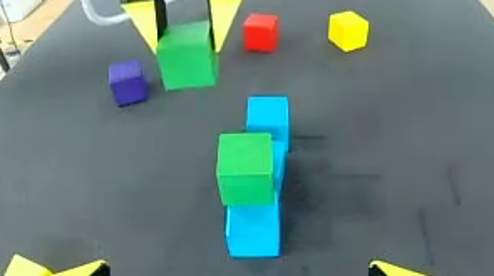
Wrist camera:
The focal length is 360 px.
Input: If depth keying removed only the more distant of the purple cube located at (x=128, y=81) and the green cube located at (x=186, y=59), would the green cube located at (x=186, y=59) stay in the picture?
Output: yes
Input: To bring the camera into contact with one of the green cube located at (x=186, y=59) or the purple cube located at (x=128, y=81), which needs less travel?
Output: the green cube
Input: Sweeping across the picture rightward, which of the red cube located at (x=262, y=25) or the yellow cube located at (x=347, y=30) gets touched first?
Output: the red cube
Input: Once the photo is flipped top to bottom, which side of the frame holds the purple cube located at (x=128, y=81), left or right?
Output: left
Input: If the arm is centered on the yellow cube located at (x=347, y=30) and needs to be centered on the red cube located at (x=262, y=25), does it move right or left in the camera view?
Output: left
